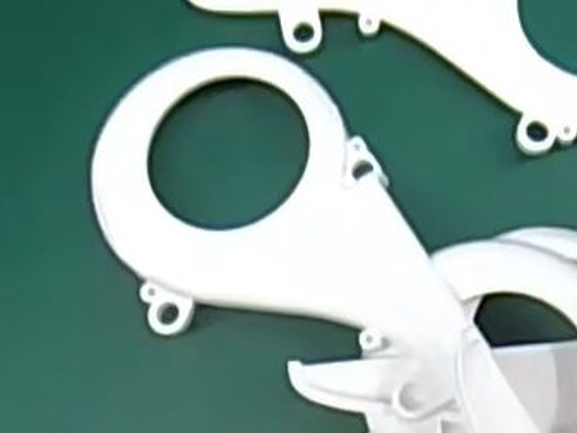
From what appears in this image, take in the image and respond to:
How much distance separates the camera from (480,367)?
15.0 centimetres

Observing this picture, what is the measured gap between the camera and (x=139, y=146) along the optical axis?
0.19 m

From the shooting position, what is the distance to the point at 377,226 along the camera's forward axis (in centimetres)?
17.5

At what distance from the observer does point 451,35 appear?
0.634 feet

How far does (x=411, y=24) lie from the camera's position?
19.4 cm

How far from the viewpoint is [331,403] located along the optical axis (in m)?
0.17

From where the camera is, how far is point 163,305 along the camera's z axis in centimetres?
18.4
